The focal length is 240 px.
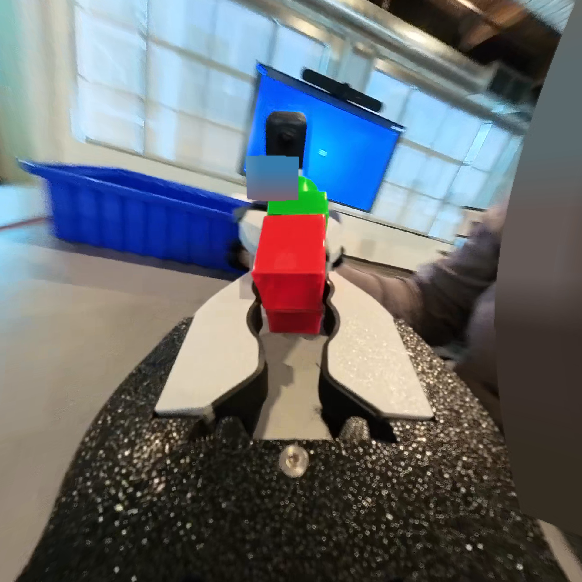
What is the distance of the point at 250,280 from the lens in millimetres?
117

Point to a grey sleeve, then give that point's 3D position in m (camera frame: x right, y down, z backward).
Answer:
(446,289), at (0.239, -0.002, -0.374)

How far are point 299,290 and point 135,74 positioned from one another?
15.125 feet

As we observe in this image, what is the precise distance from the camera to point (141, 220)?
378 mm

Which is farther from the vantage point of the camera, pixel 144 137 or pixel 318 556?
pixel 144 137

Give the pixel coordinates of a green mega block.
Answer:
(299, 201)

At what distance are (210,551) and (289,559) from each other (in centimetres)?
1.3

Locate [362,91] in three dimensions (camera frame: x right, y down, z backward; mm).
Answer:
(1024, -2843, -3473)

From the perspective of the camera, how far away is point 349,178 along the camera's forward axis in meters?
2.83

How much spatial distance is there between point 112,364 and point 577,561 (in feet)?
1.15

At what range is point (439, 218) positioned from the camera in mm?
4817

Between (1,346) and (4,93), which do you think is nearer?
(1,346)

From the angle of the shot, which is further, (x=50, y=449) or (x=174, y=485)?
(x=50, y=449)

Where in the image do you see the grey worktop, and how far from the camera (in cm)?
(94,315), 24.3 cm

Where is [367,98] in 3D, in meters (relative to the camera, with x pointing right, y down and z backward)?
(0.755, -1.910, -2.417)

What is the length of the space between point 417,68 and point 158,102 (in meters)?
3.44

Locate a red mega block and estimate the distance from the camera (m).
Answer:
(289, 268), 0.104 m

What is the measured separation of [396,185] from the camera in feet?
14.36

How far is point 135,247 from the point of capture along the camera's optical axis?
0.40 meters

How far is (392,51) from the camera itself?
300.1 centimetres

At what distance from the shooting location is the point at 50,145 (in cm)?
310.3
